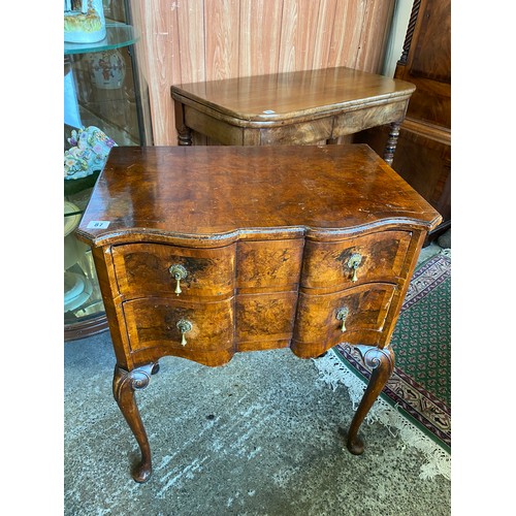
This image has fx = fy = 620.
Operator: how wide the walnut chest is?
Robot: ~26.0 inches
